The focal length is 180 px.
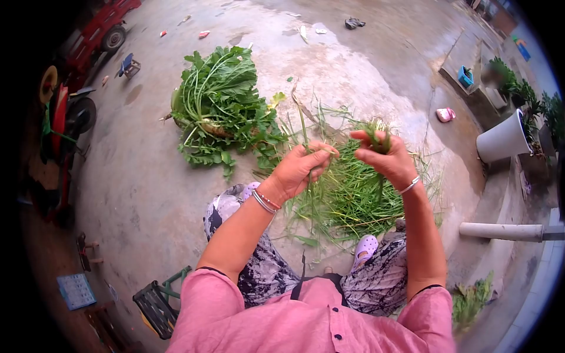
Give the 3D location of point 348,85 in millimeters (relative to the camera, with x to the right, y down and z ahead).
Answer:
(301, -539, 893)

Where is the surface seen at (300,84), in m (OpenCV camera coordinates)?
(0.031, -0.533, 0.904)

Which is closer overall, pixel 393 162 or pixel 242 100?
pixel 393 162

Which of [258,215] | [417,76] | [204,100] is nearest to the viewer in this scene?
[258,215]

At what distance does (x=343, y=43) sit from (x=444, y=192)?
118.3cm

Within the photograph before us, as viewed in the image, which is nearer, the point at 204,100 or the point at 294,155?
the point at 294,155

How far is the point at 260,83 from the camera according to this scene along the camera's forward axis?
93.2 cm

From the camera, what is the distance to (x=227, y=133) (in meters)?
0.77

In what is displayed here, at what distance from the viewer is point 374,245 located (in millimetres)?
721

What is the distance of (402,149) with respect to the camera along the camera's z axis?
24.8 cm

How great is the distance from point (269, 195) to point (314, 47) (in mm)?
1151

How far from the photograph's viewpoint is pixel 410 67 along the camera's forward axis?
36.87 inches

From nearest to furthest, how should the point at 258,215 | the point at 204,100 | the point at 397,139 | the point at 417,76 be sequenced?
the point at 397,139
the point at 258,215
the point at 204,100
the point at 417,76

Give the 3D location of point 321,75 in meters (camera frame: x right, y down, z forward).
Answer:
(0.149, -0.609, 0.914)

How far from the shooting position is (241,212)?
0.30 metres

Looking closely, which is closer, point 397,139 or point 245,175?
point 397,139

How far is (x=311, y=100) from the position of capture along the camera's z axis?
0.88m

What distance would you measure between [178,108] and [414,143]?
1234mm

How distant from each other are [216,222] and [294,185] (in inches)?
6.87

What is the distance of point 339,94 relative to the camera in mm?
884

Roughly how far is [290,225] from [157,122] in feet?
3.45

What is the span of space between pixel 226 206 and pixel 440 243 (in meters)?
0.42

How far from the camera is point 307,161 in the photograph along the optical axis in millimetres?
295
